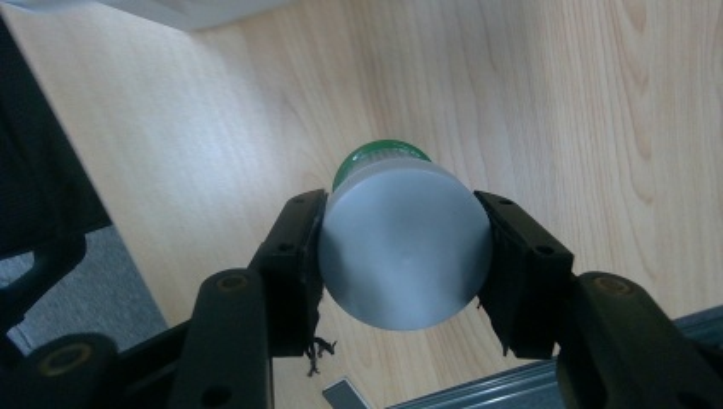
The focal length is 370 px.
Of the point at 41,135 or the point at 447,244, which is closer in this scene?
the point at 447,244

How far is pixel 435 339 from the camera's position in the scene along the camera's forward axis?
11.06 inches

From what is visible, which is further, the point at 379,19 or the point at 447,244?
the point at 379,19

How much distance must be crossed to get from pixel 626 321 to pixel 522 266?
0.061 ft

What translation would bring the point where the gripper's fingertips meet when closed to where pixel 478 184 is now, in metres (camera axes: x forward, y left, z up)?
(0.136, -0.070, 0.019)

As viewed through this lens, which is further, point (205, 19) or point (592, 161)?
point (592, 161)

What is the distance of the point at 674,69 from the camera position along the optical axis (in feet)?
0.774

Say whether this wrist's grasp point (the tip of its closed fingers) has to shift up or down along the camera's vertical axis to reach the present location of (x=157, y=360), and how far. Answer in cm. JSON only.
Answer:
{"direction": "down", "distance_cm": 2.1}

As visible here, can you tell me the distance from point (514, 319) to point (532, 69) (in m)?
0.202

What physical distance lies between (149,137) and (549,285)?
0.228 m

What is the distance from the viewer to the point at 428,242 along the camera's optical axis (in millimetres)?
81

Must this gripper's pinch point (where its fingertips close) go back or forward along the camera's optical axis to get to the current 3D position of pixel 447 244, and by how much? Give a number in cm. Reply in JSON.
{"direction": "back", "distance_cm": 3.1}

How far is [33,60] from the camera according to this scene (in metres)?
0.203

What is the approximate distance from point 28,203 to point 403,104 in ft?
0.904

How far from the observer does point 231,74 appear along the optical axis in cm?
21.5

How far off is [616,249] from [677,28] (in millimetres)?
149

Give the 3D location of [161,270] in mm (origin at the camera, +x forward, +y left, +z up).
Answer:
(245, 132, -44)

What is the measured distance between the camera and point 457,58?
0.732ft

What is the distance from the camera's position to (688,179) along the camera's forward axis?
10.23 inches

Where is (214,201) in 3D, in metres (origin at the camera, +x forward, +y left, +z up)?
(0.235, 0.093, 0.001)

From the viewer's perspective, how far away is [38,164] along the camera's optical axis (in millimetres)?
249

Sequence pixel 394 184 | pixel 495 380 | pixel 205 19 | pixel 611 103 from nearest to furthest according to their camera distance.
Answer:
pixel 394 184 < pixel 205 19 < pixel 611 103 < pixel 495 380

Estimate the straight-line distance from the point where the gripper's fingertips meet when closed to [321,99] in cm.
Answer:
13.5

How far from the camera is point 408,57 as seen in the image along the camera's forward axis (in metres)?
0.221

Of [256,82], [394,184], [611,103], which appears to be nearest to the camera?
[394,184]

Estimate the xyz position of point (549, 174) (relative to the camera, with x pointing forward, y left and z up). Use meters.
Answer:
(0.250, -0.128, 0.020)

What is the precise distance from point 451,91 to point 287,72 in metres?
0.100
